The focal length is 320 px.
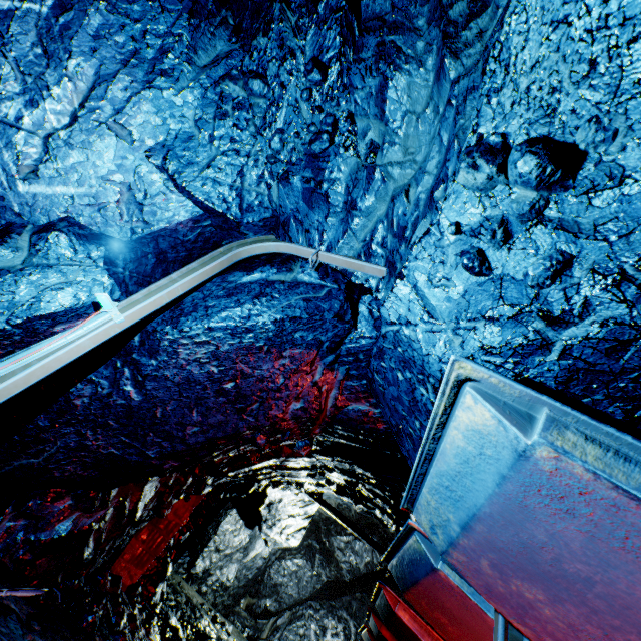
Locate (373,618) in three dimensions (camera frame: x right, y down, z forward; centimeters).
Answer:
(114, 648, 696)

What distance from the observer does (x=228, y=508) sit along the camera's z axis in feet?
42.8

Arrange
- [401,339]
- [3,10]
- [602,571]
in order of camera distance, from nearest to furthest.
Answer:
[602,571], [401,339], [3,10]

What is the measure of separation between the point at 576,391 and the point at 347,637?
17.5 m

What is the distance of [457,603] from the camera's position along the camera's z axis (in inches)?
117

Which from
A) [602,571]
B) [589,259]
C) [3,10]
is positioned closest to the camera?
[589,259]

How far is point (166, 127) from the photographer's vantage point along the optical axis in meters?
2.94

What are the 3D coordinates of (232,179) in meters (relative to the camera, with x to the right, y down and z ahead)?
(-0.87, -1.40, 3.20)

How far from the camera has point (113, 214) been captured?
3.10m

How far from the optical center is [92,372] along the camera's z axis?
326 centimetres

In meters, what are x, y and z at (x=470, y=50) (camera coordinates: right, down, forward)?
(1.00, -1.81, 2.14)

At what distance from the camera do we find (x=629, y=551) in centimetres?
112

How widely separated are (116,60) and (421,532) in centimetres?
494

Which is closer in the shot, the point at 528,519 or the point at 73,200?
the point at 528,519

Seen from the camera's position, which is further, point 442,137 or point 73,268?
point 73,268

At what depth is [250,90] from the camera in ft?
9.35

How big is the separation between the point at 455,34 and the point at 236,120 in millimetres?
1906

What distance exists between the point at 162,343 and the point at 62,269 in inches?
41.5

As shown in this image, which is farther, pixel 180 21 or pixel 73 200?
pixel 73 200

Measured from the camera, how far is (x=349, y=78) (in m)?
2.65

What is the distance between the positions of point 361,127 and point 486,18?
107cm

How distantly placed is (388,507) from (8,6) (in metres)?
7.35

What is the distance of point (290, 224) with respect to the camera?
11.1 feet
